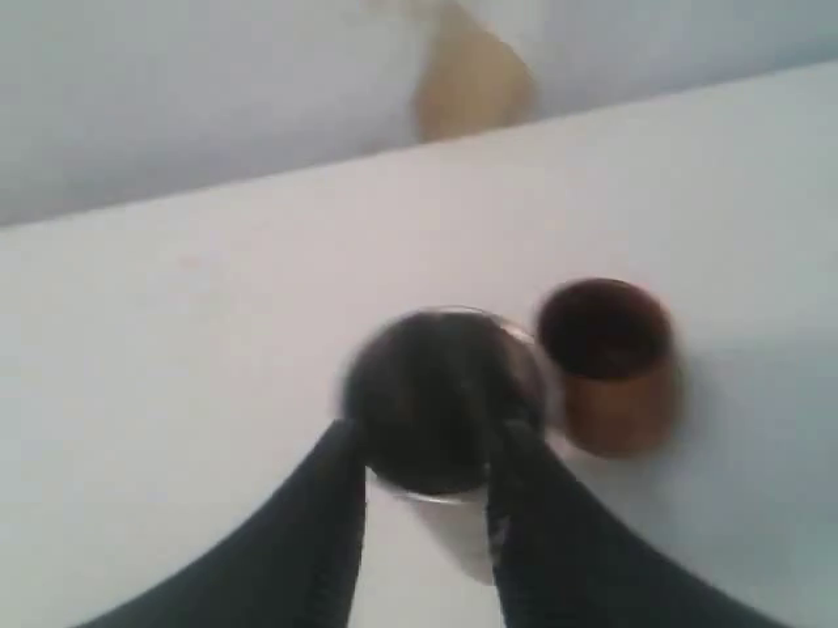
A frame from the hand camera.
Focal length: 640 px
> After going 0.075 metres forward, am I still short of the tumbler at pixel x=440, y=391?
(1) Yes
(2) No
(1) Yes
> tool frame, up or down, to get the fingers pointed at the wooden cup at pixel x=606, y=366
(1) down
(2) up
(1) down
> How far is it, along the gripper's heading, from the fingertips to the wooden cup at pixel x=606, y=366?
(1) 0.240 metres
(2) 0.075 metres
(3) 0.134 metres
(1) 0.240 metres
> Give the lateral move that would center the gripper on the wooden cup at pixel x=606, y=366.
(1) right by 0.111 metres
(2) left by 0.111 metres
(1) right by 0.111 metres
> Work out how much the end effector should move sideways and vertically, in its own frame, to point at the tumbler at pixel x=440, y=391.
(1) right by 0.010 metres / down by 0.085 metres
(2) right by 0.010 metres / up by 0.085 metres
(1) right by 0.010 metres / down by 0.085 metres
